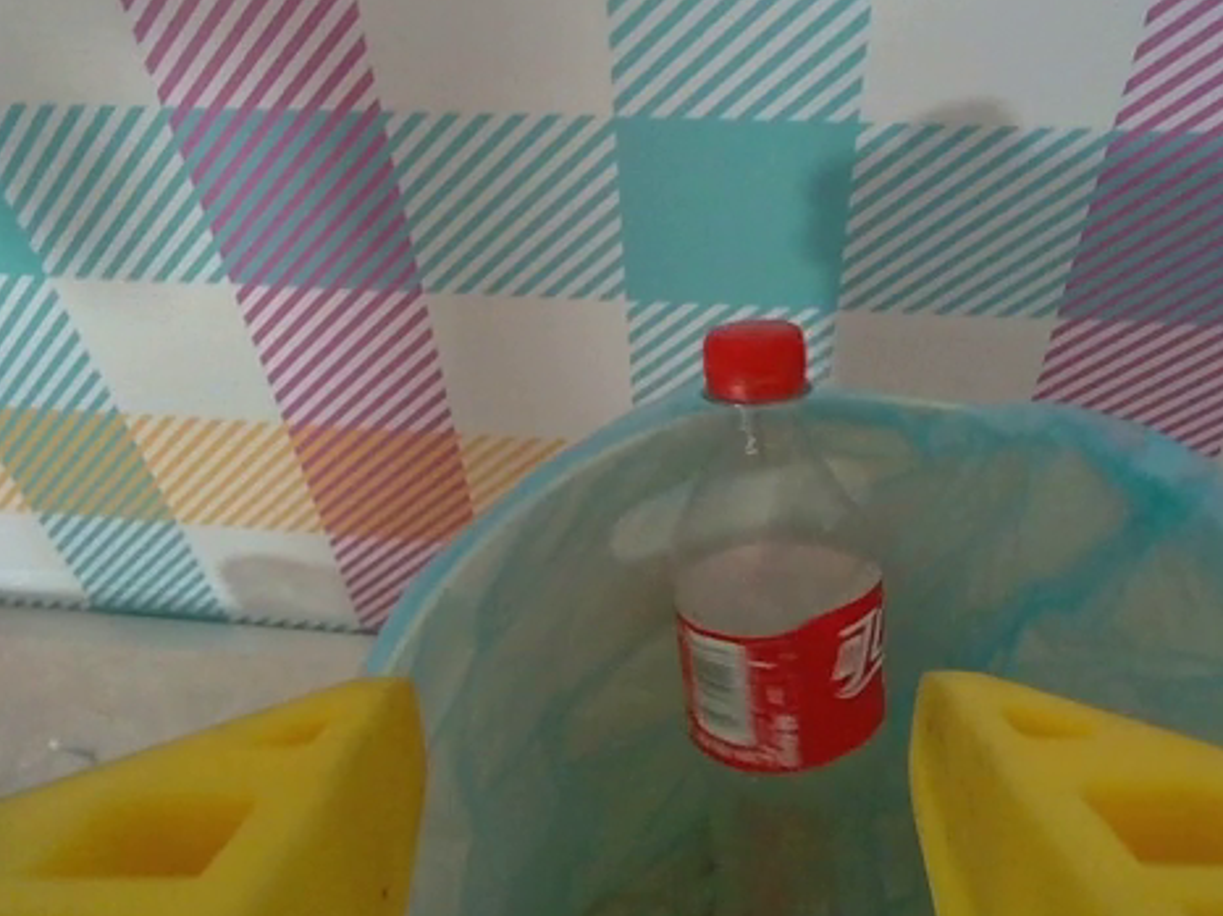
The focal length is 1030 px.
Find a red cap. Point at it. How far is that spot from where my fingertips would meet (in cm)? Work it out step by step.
Where the fingertips would meet: at (665, 728), depth ≈ 9.3 cm
Red cap: at (757, 355), depth ≈ 28.2 cm
Ahead = object depth - fingertip depth = 28.2 - 9.3 = 18.9 cm
Right of the fingertips ≈ 2.8 cm
Down from the fingertips ≈ -3.1 cm
Distance = √(ahead² + right² + down²) = √(18.9² + 2.8² + (-3.1)²) = 19.4 cm
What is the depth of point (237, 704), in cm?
57.8
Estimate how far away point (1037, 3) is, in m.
0.330
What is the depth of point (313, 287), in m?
0.445
